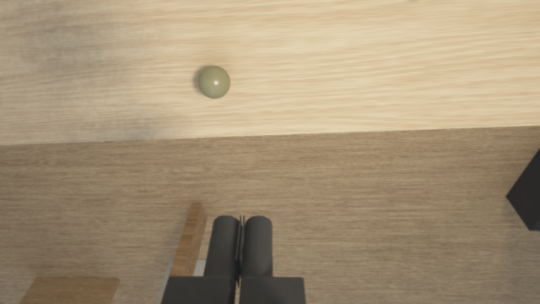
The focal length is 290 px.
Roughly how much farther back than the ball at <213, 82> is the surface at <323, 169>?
1.28 meters

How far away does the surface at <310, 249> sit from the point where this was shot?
2.24 meters

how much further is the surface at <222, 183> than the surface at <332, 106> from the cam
1.35 meters

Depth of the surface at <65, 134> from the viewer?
0.48 meters

